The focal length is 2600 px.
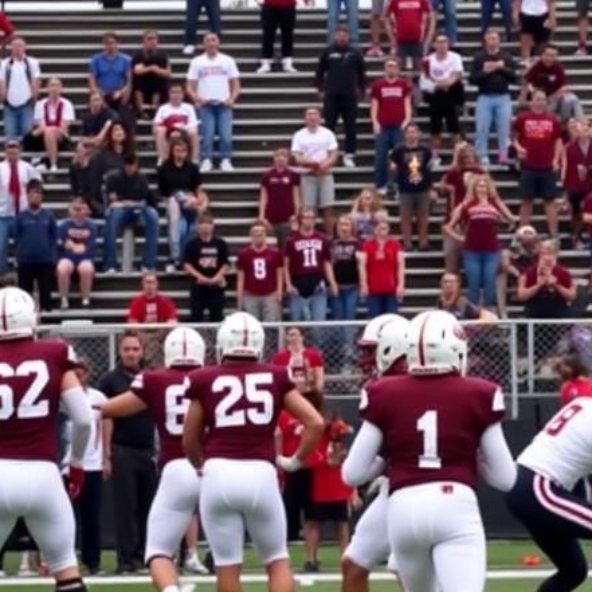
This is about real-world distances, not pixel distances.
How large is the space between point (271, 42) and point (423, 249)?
224 inches

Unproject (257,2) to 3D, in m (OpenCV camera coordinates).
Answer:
(-0.55, -4.15, 36.64)

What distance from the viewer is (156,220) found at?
95.8 feet

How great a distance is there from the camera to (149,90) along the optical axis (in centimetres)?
3218

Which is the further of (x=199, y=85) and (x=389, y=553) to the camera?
(x=199, y=85)

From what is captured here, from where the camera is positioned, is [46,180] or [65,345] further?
[46,180]

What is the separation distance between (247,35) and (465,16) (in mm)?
3033

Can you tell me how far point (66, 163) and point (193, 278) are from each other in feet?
15.4

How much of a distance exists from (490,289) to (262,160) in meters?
5.81

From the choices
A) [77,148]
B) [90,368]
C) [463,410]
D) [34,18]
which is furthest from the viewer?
[34,18]

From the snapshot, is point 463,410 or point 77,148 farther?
point 77,148

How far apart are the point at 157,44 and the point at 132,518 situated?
11.8 m

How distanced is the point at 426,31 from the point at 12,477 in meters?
20.8

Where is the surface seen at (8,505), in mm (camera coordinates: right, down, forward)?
(-1375, 1002, 12441)

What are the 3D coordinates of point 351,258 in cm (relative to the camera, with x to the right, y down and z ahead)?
(58, -40, 2736)

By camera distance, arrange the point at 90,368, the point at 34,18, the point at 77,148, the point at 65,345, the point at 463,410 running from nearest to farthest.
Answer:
the point at 463,410, the point at 65,345, the point at 90,368, the point at 77,148, the point at 34,18

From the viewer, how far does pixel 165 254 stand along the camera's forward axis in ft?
99.0

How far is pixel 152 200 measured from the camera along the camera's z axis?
2974 cm

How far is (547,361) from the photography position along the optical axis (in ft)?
83.9

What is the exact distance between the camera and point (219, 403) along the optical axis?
1371 centimetres

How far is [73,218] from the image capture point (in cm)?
2885

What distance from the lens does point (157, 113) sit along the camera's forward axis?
103 feet

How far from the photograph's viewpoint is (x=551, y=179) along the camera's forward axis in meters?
29.4
